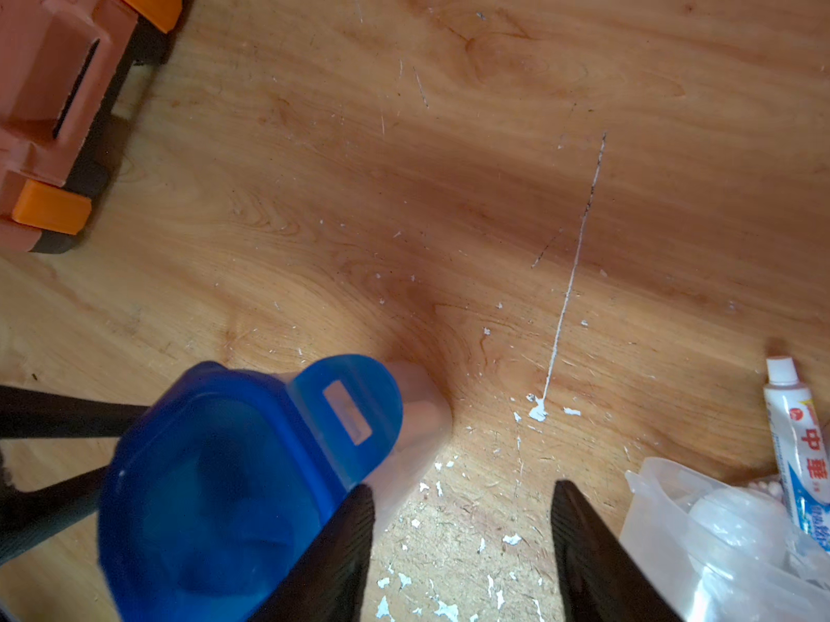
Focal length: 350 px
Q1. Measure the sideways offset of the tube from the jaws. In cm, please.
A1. 17.4cm to the right

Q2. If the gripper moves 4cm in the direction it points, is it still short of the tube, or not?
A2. yep

